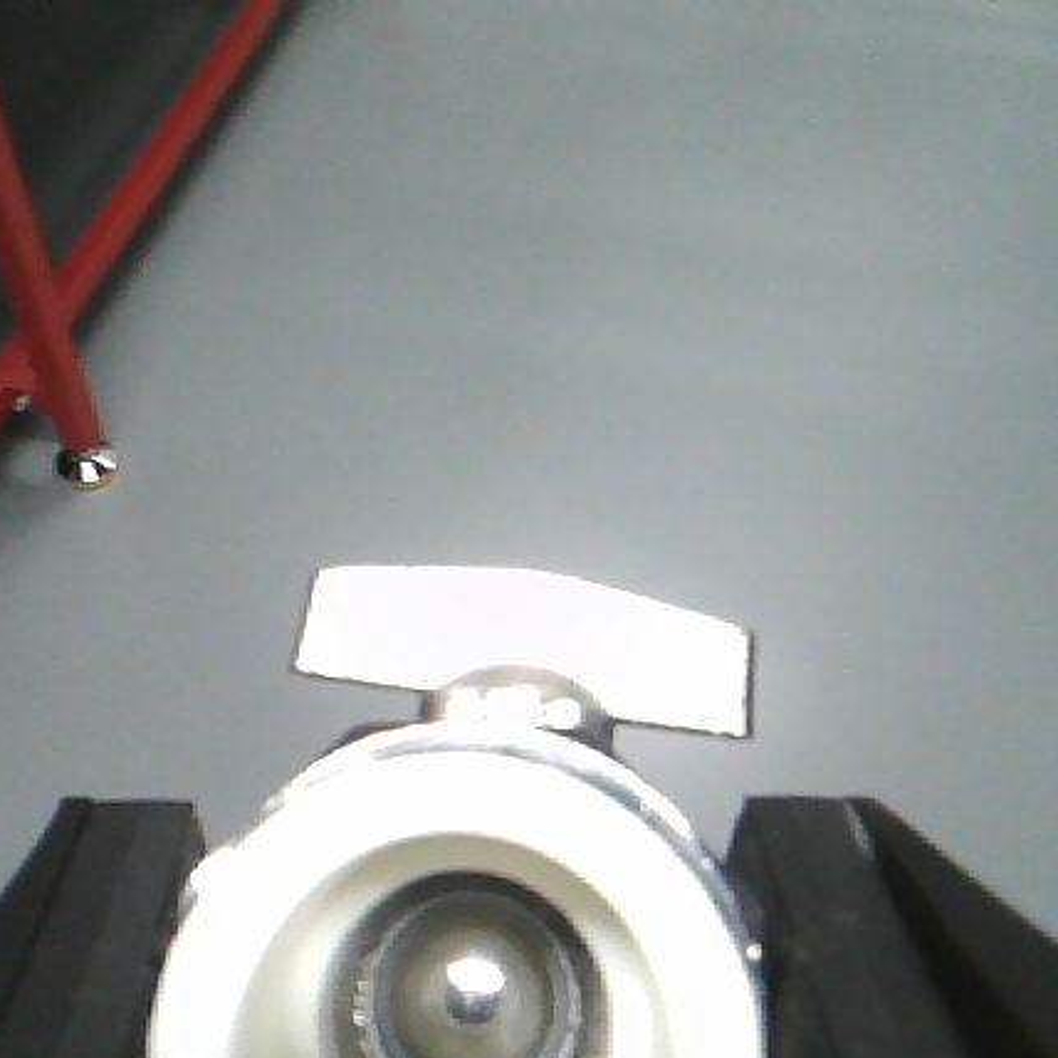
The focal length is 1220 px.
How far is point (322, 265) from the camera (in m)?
1.855
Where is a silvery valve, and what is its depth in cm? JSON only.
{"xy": [463, 965], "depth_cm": 11.9}
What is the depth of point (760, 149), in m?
2.060
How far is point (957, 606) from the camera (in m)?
1.448
